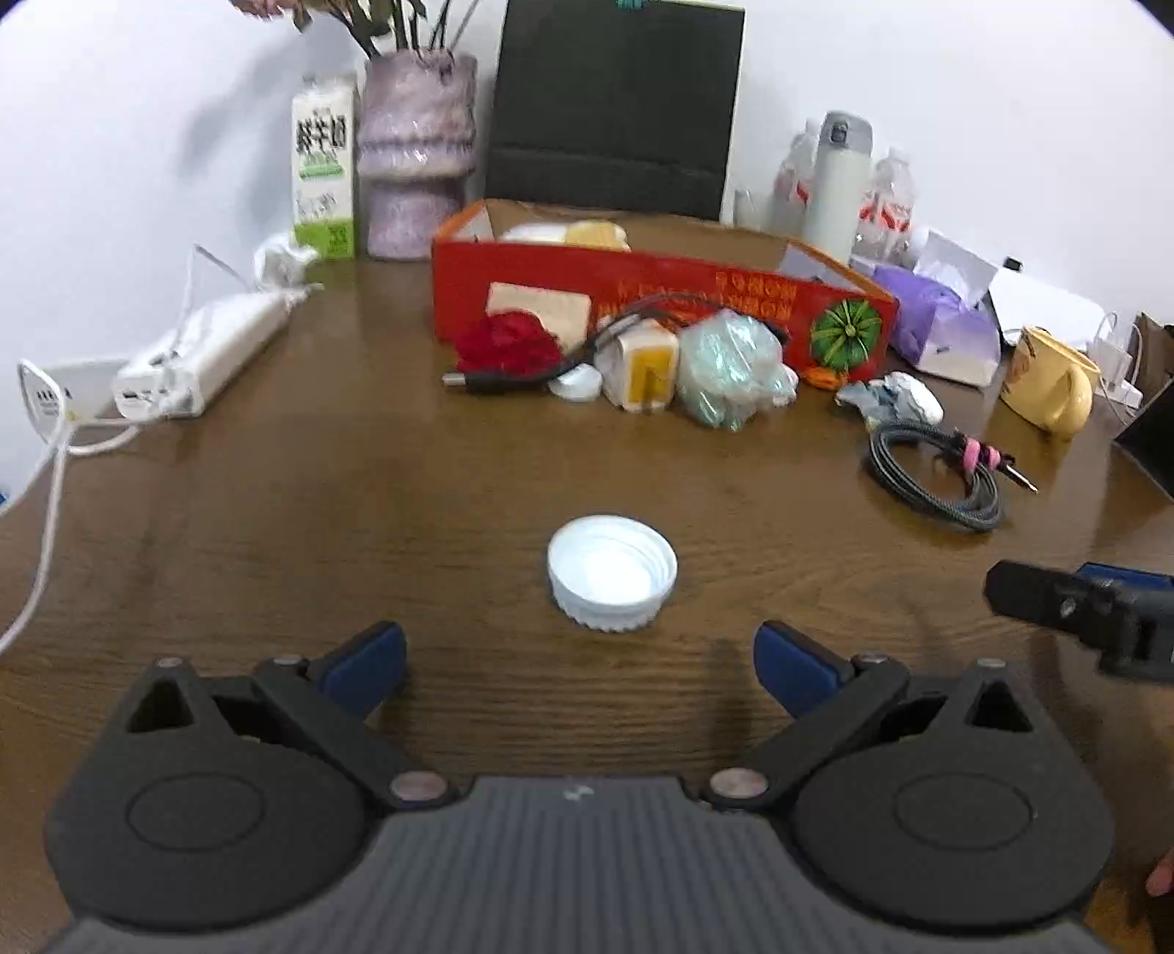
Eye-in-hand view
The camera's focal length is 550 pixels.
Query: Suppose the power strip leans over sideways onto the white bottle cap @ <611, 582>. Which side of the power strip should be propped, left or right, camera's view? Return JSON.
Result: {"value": "right"}
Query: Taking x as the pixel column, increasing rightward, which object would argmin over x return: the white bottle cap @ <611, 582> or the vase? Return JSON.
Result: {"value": "the vase"}
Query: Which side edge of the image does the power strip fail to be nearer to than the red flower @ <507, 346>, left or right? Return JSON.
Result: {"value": "right"}
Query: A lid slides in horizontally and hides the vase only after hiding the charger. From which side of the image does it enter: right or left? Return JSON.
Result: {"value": "right"}
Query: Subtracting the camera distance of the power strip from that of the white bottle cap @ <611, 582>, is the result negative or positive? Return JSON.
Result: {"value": "negative"}
